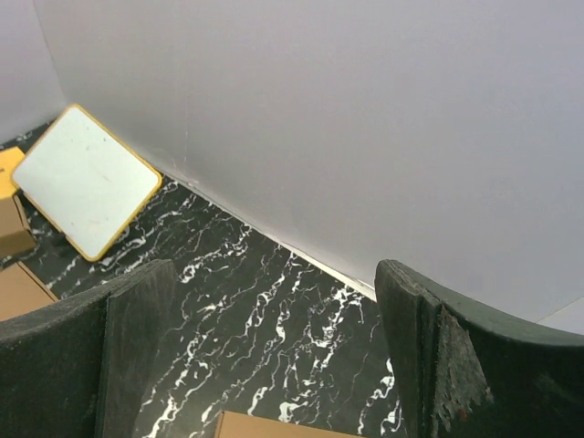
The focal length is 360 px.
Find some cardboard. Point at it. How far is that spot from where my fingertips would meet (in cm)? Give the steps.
Where the fingertips would meet: at (273, 262), depth ≈ 14.9 cm
Cardboard: at (16, 239), depth ≈ 65.7 cm
Ahead = object depth − fingertip depth = 65.7 − 14.9 = 50.8 cm
Right of the fingertips ≈ -50.2 cm
Down from the fingertips ≈ 1.5 cm
Distance = √(ahead² + right² + down²) = √(50.8² + (-50.2)² + 1.5²) = 71.4 cm
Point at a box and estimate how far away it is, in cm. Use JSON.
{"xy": [25, 294], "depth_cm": 60.0}
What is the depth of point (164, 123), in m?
0.815
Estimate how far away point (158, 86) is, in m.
0.753
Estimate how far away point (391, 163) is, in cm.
60.1
